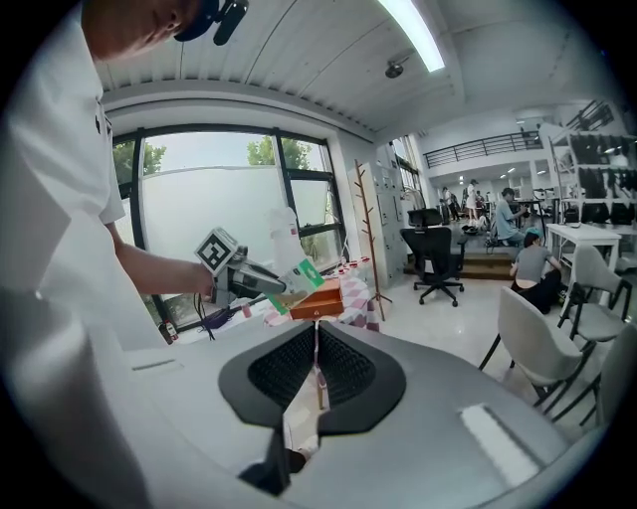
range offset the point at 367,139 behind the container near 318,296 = 6.0 ft
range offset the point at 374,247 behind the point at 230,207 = 1.9 ft
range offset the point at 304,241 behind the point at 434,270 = 2.9 ft
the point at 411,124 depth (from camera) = 6.8 ft
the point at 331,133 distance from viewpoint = 7.0 ft
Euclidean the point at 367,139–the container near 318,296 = 10.4 ft
